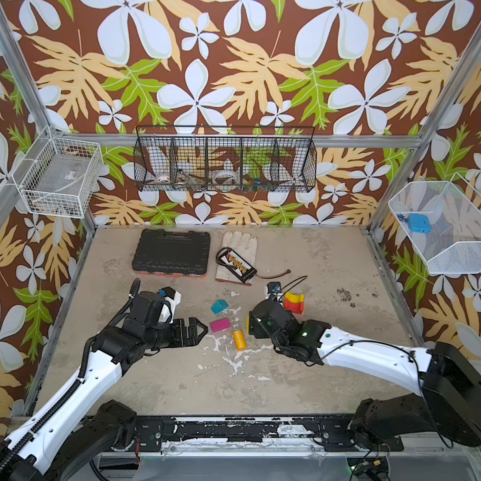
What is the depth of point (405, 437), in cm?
76.7
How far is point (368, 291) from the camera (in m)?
1.037
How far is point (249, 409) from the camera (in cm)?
79.8
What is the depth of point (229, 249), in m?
1.104
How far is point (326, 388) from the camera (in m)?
0.834
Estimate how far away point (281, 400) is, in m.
0.816
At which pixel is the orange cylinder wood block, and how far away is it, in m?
(241, 342), 0.902 m
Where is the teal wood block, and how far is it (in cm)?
(217, 307), 97.7 cm
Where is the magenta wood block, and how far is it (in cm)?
(217, 326), 95.8 cm
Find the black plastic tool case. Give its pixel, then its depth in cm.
(157, 251), 109.4 cm
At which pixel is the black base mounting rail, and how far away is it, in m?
(300, 433), 0.765 m
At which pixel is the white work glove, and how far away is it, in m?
(244, 245), 1.151 m
